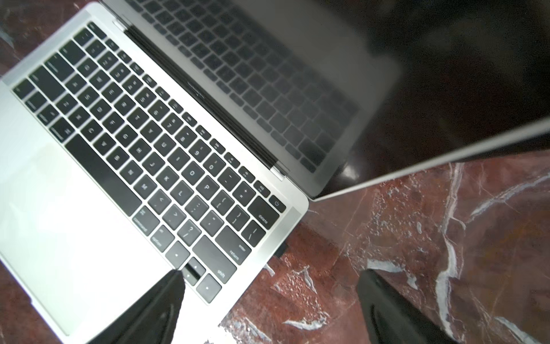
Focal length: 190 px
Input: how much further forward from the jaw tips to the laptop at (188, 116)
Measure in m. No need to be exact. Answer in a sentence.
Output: The remaining forward travel before the fingers are even with the laptop at (188, 116) is 0.13 meters.
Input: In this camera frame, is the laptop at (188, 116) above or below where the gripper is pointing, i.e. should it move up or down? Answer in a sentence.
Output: To be aimed dead at the laptop at (188, 116), I should move in my camera view up.
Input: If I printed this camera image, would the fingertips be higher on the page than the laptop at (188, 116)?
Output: No.
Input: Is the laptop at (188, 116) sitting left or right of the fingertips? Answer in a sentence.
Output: The lateral correction needed for the laptop at (188, 116) is to the left.
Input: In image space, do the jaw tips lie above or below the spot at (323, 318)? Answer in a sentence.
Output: The jaw tips appear above the spot at (323, 318) in the frame.
